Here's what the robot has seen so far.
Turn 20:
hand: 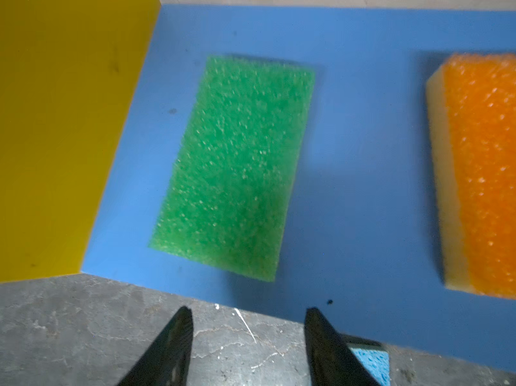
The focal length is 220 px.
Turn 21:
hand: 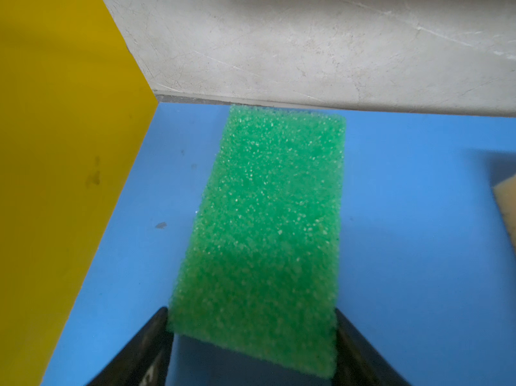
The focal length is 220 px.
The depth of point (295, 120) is 0.130 m.
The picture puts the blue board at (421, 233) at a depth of 0.114 m.
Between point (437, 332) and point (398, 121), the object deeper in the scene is point (398, 121).
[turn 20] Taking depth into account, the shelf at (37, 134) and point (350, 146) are 0.166 m apart.
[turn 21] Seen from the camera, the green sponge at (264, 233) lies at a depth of 0.101 m.
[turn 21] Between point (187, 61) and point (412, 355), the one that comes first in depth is point (412, 355).
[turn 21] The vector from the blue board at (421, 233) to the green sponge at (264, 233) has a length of 0.082 m.
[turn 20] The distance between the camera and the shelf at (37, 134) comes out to 0.099 m.
